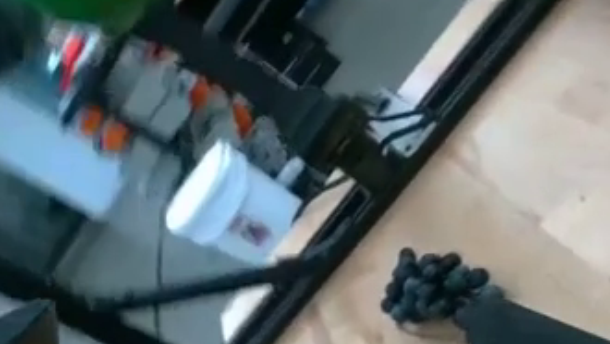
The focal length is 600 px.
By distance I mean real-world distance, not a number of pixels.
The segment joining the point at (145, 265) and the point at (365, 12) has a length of 2.31 m.
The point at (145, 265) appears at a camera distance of 4.30 m.
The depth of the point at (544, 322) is 0.10 m.
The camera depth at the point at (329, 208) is 0.83 m.
